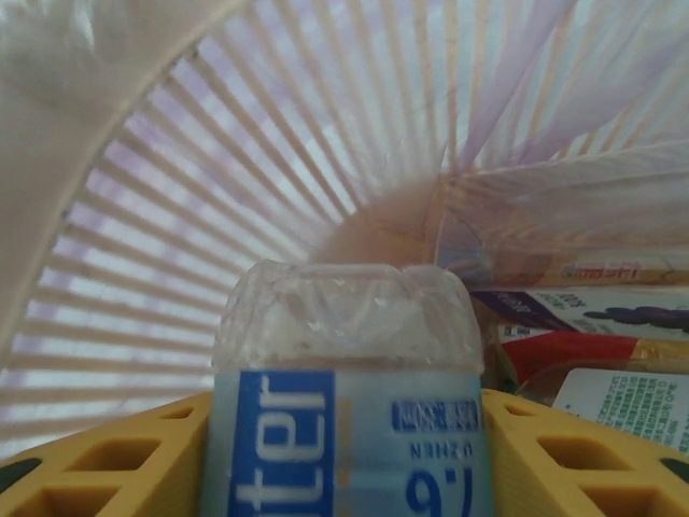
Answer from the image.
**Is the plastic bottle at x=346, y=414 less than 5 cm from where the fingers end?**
yes

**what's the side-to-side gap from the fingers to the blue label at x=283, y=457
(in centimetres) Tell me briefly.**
That's 1.0 cm left.

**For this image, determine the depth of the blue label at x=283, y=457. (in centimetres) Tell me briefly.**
Roughly 6.3 cm.

